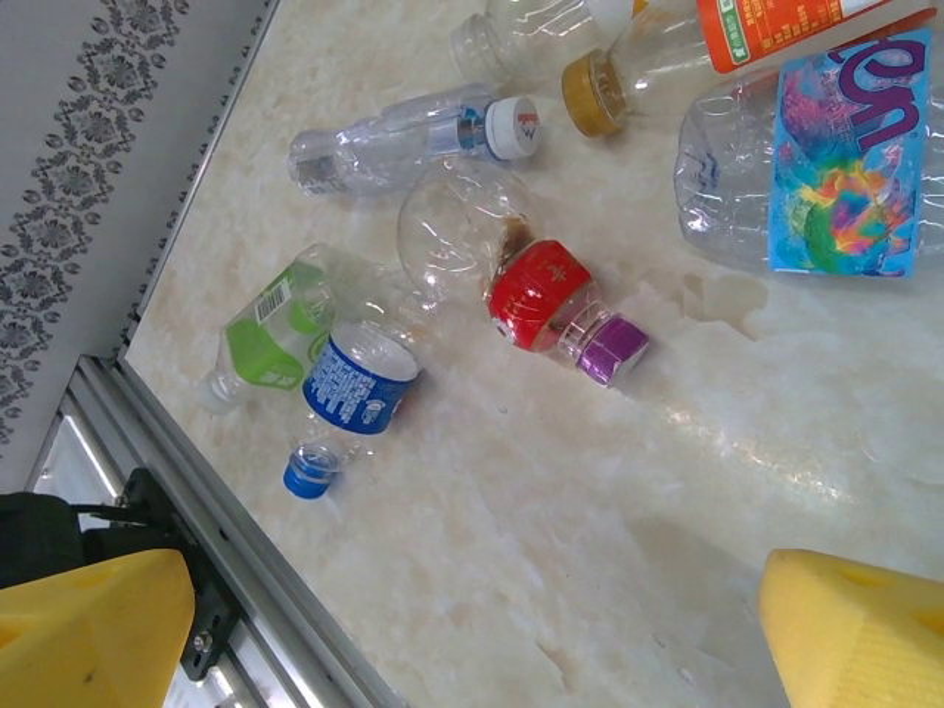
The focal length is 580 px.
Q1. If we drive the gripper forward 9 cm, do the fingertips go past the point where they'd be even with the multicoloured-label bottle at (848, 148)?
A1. nope

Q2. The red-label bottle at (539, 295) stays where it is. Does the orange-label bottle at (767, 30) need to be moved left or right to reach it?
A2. left

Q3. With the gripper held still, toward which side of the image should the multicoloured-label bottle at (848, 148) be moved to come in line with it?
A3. left

